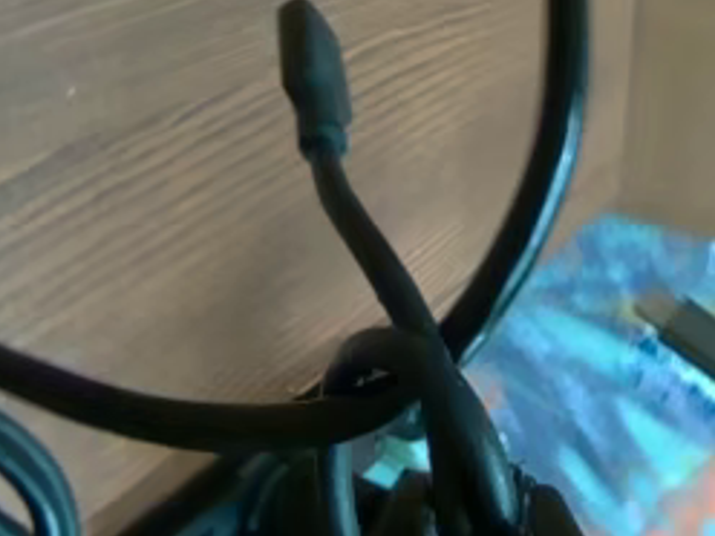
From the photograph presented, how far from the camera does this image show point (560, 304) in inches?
42.46

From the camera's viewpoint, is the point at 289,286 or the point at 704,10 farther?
the point at 704,10

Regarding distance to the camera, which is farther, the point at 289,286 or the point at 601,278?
the point at 601,278

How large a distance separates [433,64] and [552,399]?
25.04 inches

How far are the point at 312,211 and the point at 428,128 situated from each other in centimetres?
12.0

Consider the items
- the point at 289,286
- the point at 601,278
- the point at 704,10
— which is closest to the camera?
the point at 289,286

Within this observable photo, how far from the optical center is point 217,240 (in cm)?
49.2

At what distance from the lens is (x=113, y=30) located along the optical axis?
1.331ft

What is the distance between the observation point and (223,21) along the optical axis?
0.453 metres

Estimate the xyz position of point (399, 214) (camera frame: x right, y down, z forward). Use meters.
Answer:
(0.029, -0.036, 0.625)

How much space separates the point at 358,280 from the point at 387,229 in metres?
0.039

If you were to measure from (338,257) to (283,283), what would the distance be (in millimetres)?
48

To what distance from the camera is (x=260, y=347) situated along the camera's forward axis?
544 mm

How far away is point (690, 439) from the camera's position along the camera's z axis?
1044mm

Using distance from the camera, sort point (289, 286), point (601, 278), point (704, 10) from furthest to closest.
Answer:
point (601, 278)
point (704, 10)
point (289, 286)

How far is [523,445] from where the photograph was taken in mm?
1198

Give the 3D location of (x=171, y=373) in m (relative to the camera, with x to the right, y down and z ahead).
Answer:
(-0.090, 0.051, 0.492)

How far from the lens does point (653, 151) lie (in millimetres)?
908

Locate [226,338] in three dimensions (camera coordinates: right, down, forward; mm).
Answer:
(-67, 37, 519)

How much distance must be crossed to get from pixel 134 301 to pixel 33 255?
62 millimetres

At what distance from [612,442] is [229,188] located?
30.11 inches

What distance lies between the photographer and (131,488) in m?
0.493
